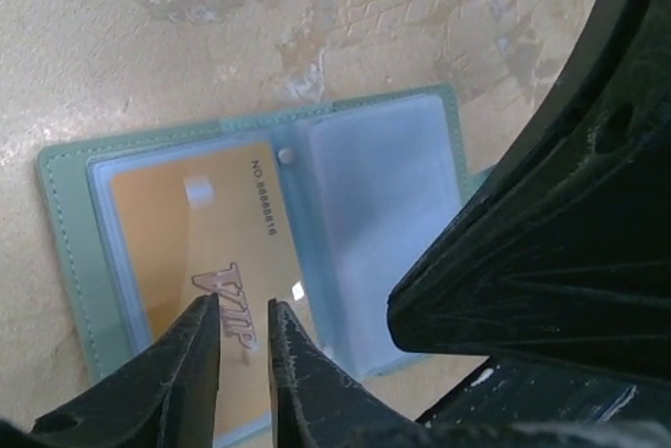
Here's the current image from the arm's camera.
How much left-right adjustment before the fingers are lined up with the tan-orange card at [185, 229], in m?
0.018 metres left.
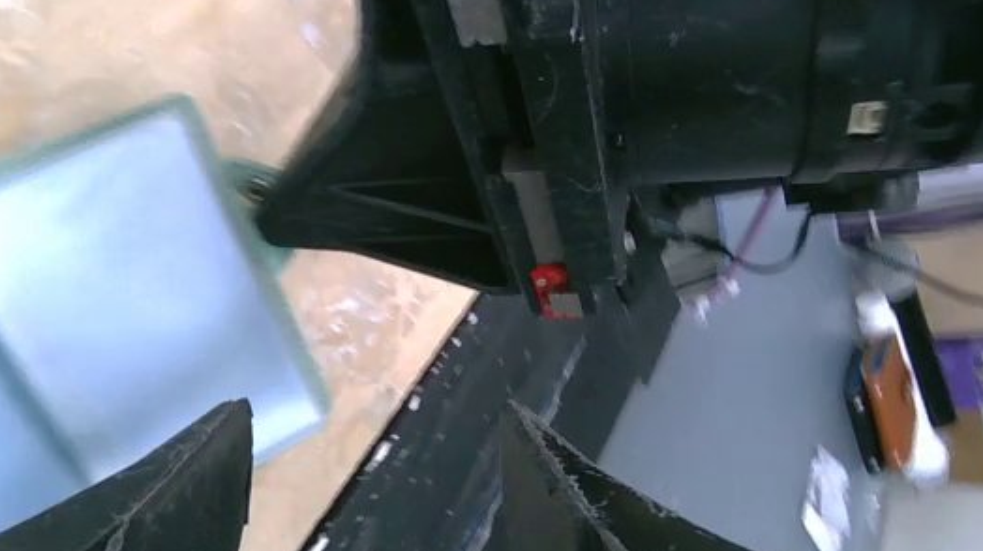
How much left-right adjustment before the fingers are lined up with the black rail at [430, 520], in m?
0.015 metres right.
